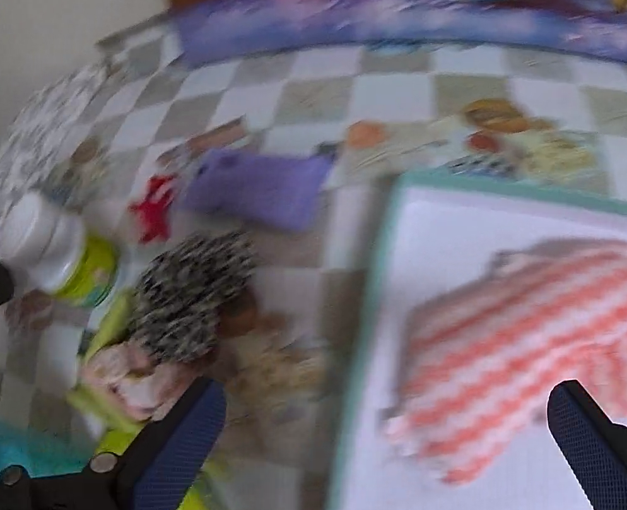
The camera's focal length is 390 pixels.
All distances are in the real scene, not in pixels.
[INFO] Euclidean the spot at (498, 324)–the spot at (265, 10): 35.3 centimeters
[INFO] sensor-to-spot at (498, 324) distance: 17.3 centimeters
[INFO] dist the spot at (358, 146) to the spot at (348, 429): 19.8 centimeters
[INFO] nearer item, the spot at (358, 146) vs the spot at (265, 10): The spot at (358, 146)
[INFO] the spot at (348, 429) observed depth: 17.6 centimeters
[INFO] camera distance difference the spot at (130, 35) vs the spot at (236, 174): 14.1 centimeters
[INFO] the spot at (257, 22) range from camera: 34.5 centimeters
